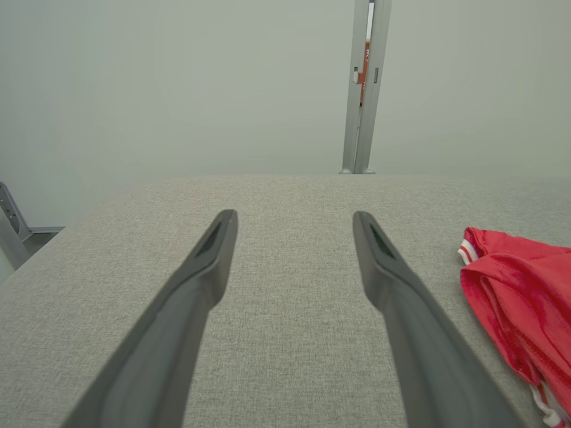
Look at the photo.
What distance separates the surface at (98, 275) from the camera? Around 28.6 cm.
If you measured straight from the surface at (561, 224) to the surface at (377, 195) with a ruler, what would you get? Roughly 21.3 cm in a straight line.
Which one is farther, camera-wise: the surface at (258, 138) or the surface at (407, 229)? The surface at (258, 138) is more distant.
